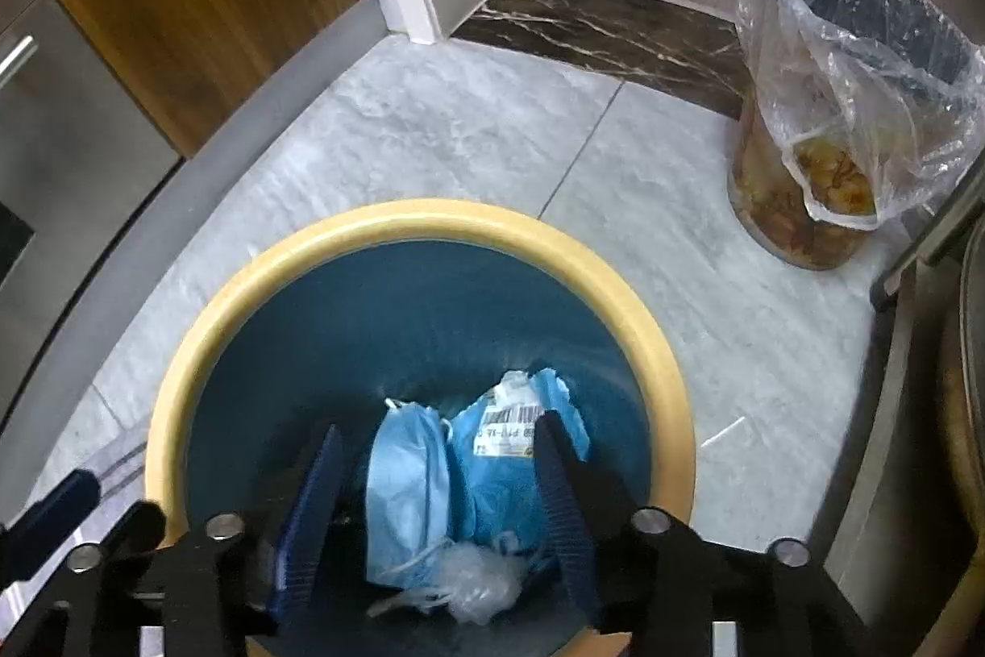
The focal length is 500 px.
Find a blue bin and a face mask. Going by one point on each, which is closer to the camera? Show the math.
Blue bin: pixel (625, 331), depth ≈ 21.2 cm
Face mask: pixel (411, 501), depth ≈ 32.9 cm
Comparison: 21.2 < 32.9
Answer: blue bin
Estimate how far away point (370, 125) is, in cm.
68.7
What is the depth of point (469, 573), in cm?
29.1
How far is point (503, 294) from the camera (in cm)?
27.6
